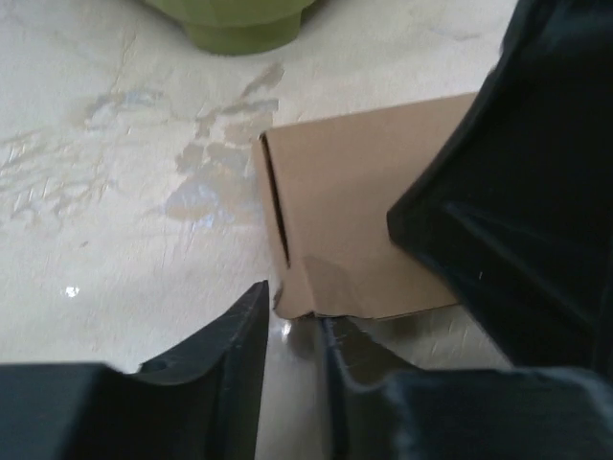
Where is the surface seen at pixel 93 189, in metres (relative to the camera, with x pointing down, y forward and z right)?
(-0.023, 0.194, -0.115)

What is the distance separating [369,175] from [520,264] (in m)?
0.086

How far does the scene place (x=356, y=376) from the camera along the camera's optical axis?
66 mm

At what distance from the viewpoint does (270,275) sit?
0.177 meters

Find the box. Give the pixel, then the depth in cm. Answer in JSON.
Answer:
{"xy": [363, 220], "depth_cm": 14.6}

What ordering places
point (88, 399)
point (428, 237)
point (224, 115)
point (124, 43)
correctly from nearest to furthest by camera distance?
point (88, 399) → point (428, 237) → point (224, 115) → point (124, 43)

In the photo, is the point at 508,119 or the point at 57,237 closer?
the point at 508,119

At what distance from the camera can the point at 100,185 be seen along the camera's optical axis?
0.194 metres

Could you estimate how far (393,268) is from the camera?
139mm

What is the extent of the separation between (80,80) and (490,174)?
241 millimetres

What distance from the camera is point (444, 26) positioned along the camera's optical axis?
0.242 meters

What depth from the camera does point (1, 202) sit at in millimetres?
190

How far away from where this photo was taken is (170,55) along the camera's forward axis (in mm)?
230

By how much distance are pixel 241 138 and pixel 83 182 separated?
0.086 metres

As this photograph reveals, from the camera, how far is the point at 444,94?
22.0 centimetres

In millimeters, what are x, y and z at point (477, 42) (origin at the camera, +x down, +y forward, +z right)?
(-122, 237, 106)

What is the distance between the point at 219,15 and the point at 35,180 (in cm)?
13.1

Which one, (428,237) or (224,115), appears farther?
(224,115)
